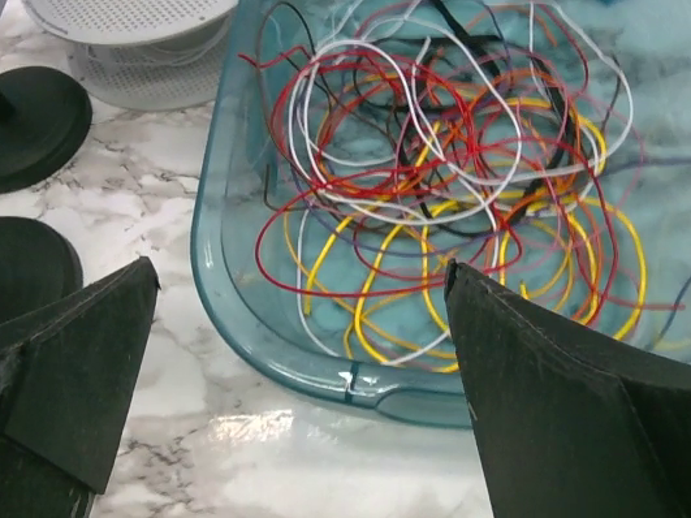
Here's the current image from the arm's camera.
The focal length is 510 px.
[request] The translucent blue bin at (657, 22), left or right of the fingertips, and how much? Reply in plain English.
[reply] Laterally, the translucent blue bin at (657, 22) lies away from the gripper tips by 25.3 cm to the right.
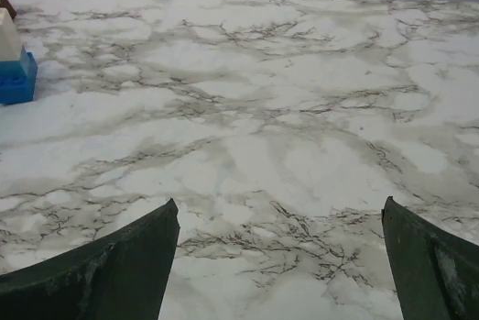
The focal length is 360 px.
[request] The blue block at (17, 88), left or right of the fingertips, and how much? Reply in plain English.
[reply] Laterally, the blue block at (17, 88) lies away from the gripper tips by 27.3 cm to the left.
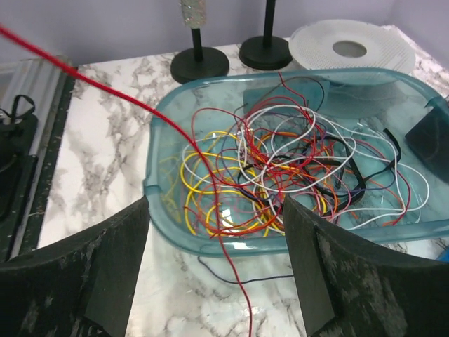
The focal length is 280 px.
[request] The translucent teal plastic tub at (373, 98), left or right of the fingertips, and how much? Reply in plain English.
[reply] Laterally, the translucent teal plastic tub at (373, 98) lies away from the gripper tips by 23.2 cm to the right.
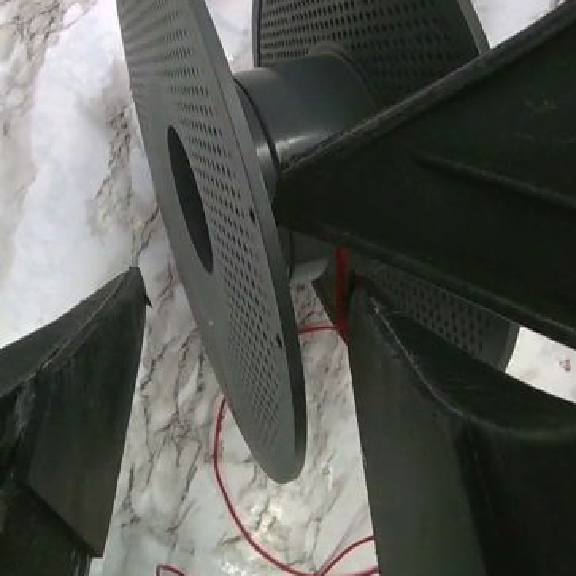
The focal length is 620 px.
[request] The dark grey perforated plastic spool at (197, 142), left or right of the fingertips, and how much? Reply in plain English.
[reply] Laterally, the dark grey perforated plastic spool at (197, 142) lies away from the gripper tips by 1.2 cm to the left.
